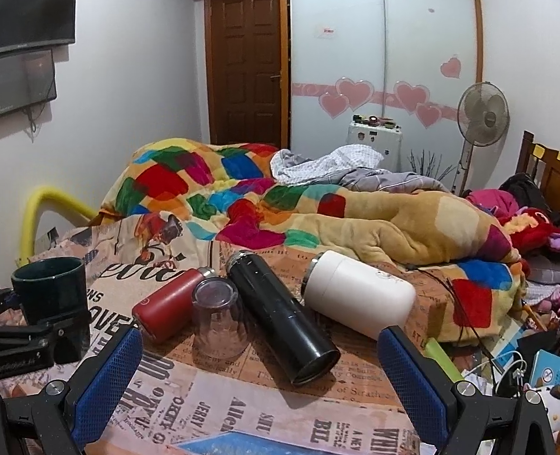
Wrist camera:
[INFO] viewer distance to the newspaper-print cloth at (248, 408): 10.2 inches
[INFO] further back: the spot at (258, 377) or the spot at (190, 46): the spot at (190, 46)
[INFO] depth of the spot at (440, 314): 19.2 inches
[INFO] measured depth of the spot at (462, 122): 53.4 inches
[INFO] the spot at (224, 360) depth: 12.3 inches
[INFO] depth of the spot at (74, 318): 6.4 inches
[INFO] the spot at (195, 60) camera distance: 95.8 inches
